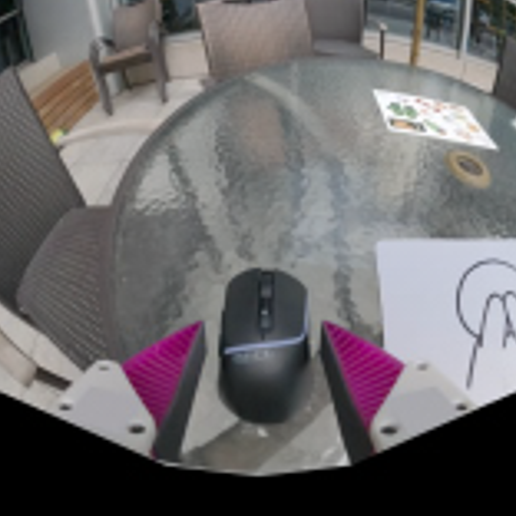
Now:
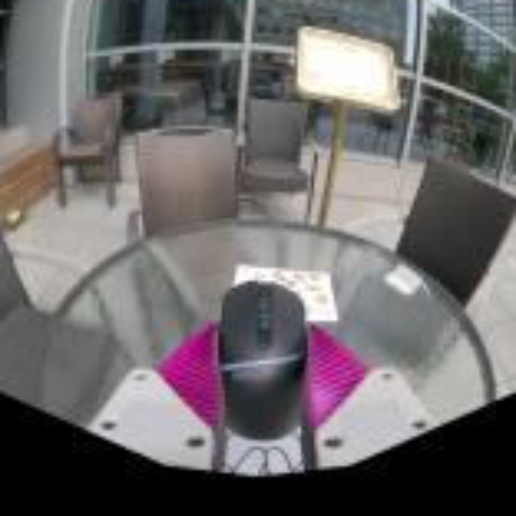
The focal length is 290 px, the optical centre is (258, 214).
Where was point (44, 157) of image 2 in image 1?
[82, 72]
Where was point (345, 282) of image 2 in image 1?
[484, 118]
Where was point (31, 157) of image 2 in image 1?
[67, 75]
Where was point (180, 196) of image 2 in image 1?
[253, 63]
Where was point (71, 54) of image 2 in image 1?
out of view
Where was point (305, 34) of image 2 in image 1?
out of view
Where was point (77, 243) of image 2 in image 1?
[131, 143]
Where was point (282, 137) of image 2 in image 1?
[341, 19]
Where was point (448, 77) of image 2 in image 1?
out of view
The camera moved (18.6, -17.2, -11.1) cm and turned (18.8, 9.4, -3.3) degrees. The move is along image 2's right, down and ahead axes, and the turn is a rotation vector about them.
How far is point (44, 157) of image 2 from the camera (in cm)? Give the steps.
Same point in image 1: (82, 72)
Lens distortion: too large to triangulate
Estimated depth ≈ 239.9 cm
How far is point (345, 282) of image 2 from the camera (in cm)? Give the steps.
Same point in image 1: (484, 118)
Lens distortion: too large to triangulate
Estimated depth ≈ 64.3 cm
